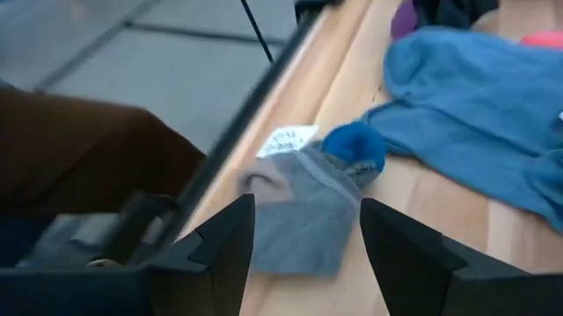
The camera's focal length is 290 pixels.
i need the depth for the spot at pixel column 452, row 132
Answer:
That's 0.201 m.
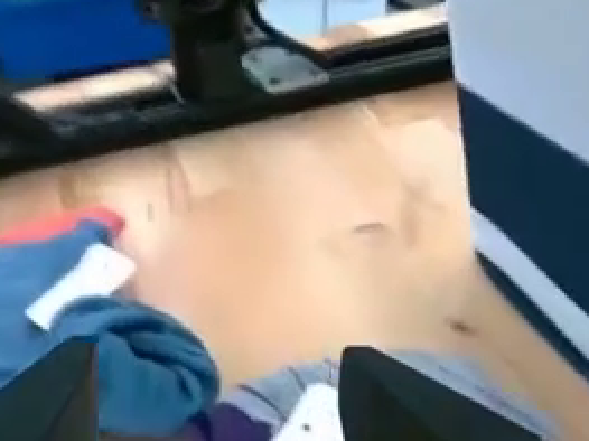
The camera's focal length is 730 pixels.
i need the depth for the spot at pixel column 202, row 130
Answer:
That's 0.552 m.
